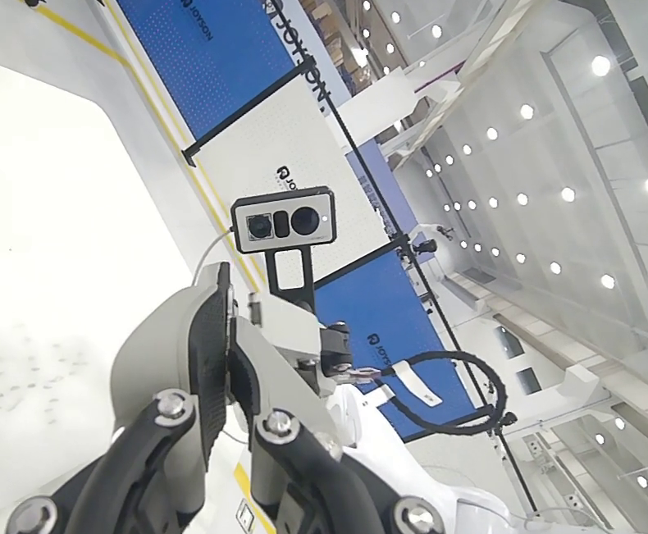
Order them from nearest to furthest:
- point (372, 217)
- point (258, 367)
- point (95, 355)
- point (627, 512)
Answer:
point (258, 367) < point (95, 355) < point (372, 217) < point (627, 512)

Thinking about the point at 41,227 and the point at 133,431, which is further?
the point at 41,227

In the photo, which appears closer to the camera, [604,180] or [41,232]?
[41,232]

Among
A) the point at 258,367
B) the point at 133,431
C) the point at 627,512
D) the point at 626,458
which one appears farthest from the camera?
the point at 626,458

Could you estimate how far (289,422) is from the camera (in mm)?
88

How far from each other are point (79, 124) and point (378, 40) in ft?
20.848

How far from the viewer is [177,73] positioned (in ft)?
9.711

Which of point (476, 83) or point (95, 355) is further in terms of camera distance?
point (476, 83)

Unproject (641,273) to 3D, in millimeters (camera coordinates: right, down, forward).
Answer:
(3471, 91, 4970)

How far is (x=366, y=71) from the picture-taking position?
612.7cm

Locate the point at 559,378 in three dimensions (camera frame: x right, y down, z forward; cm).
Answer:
(317.8, 152.7, 583.8)

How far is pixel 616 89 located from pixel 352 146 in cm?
301.8

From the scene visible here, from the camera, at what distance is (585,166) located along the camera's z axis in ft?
16.534

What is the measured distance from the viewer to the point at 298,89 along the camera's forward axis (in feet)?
9.603

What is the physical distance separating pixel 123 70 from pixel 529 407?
585.8 centimetres

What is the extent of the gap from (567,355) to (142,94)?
5942mm

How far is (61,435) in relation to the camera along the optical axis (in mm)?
262

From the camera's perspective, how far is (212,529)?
39.6 cm

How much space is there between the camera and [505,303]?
659.7 centimetres

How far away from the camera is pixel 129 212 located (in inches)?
21.13

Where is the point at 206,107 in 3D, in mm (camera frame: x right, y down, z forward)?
(-876, -1198, 2995)

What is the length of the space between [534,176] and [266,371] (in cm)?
637.6

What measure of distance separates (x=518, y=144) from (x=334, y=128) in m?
3.714
